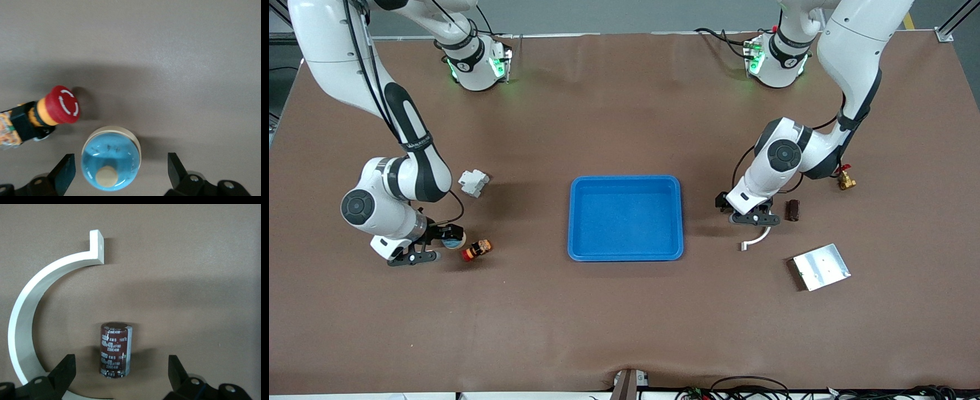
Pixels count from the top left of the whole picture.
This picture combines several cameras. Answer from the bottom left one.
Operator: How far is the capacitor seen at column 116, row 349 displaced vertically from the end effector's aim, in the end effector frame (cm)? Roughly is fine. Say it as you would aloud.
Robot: up: two centimetres
